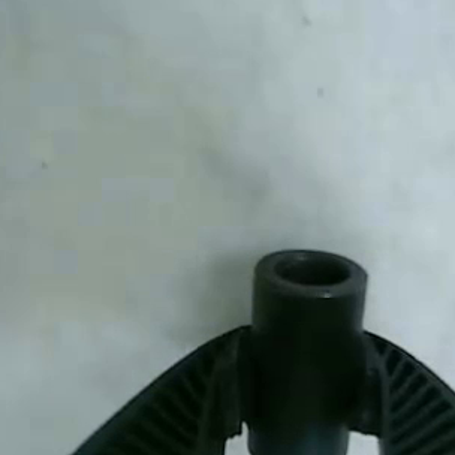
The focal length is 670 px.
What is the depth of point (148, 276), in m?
0.147
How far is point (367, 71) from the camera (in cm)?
13.3
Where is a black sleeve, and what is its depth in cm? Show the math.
Location: (310, 301)
Edge pixels: (249, 360), (367, 367)
Span in pixels = √((367 - 249)² + (367 - 360)²) = 118 px
Real span ≈ 2.2 cm
Depth = focal length × real span / span in pixels = 670 × 2.2 / 118 = 12.5 cm
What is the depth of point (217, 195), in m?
0.141
